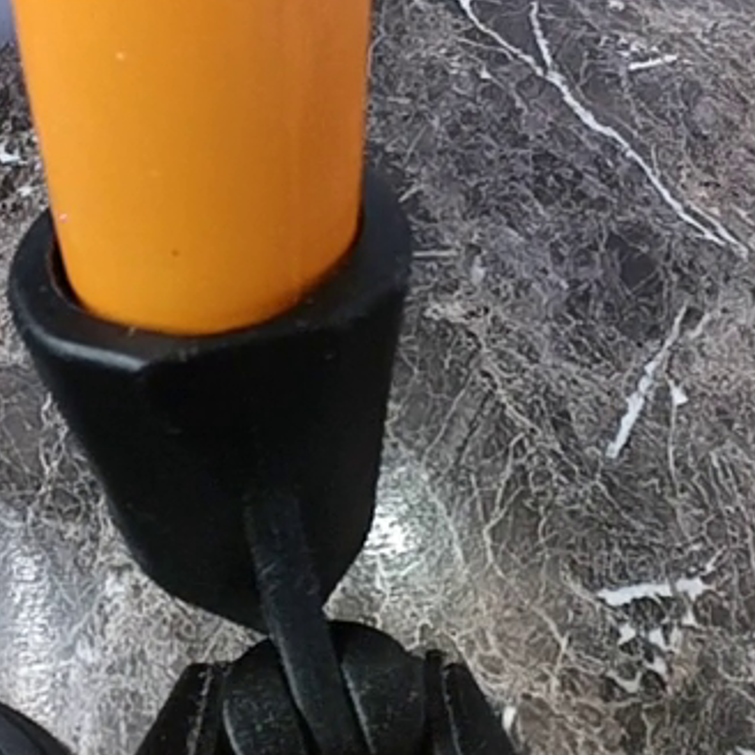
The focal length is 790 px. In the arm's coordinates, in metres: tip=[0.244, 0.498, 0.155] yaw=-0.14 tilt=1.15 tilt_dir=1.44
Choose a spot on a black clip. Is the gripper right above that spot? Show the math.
Black clip: pixel (210, 413)
Spot straight below the gripper: (324, 699)
Gap right in the picture ≈ -0.009 m
Gap up in the picture ≈ 0.016 m
Picture right, in the arm's axes = (cos(yaw), sin(yaw)) = (cos(-0.14), sin(-0.14)) = (0.990, -0.140)
Picture up, in the arm's axes = (-sin(yaw), cos(yaw)) = (0.140, 0.990)
Move = gap right * picture right + gap up * picture up = -0.009 * (0.990, -0.140) + 0.016 * (0.140, 0.990) = (-0.007, 0.017) m
Target = tip + move = (0.244, 0.498) + (-0.007, 0.017) = (0.237, 0.515) m
Distance to move = sqrt((-0.007)^2 + 0.017^2) = 0.018 m
Lined up (within 0.02 m)? 0.018 < 0.02, so yes
